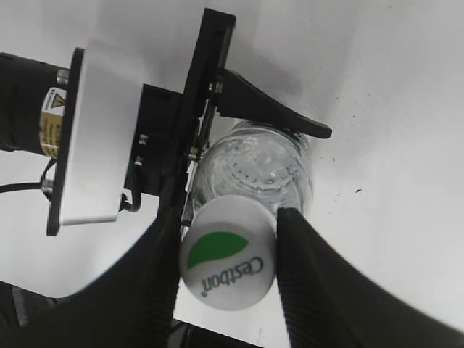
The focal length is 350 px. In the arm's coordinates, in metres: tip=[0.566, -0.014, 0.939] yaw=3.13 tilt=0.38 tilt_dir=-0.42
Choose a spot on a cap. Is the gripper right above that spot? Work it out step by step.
Cap: at (229, 265)
Going straight down, the gripper lands at: (230, 235)
Offset right in the picture ≈ 0.006 m
Offset up in the picture ≈ 0.002 m
Picture right, in the arm's axes = (cos(yaw), sin(yaw)) = (cos(3.13), sin(3.13)) = (-1.000, 0.012)
Picture up, in the arm's axes = (-sin(yaw), cos(yaw)) = (-0.012, -1.000)
Move = offset right × picture right + offset up × picture up = 0.006 × (-1.000, 0.012) + 0.002 × (-0.012, -1.000) = (-0.006, -0.002) m
New position = tip + move = (0.566, -0.014) + (-0.006, -0.002) = (0.560, -0.016) m
Length of the move = √((-0.006)² + (-0.002)²) = 0.006 m
Lined up (within 0.02 m)? 0.006 < 0.02, so yes
